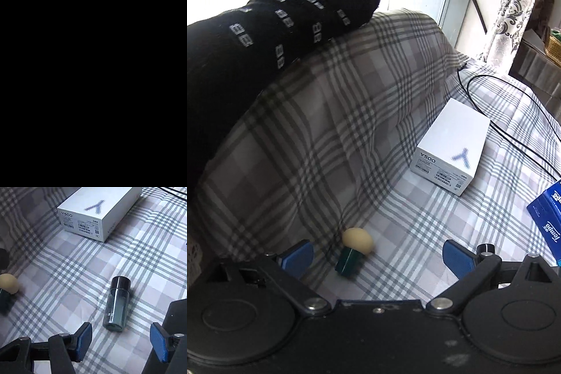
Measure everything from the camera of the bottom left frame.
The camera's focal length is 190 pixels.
* **object length the small bottle at <117, 303>:** 3 in.
* **grip width for the small bottle at <117, 303>:** 1 in.
* **depth at the small bottle at <117, 303>:** 9 in.
